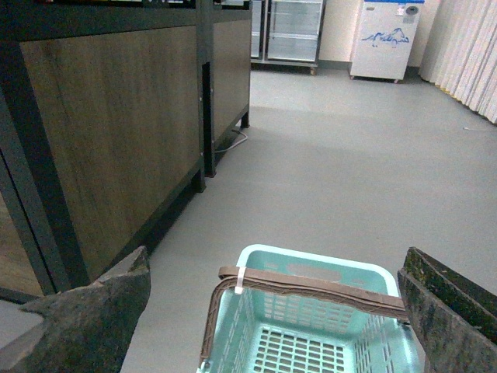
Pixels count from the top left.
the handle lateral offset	right 15.6 centimetres
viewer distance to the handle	37.6 centimetres
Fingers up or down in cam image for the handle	down
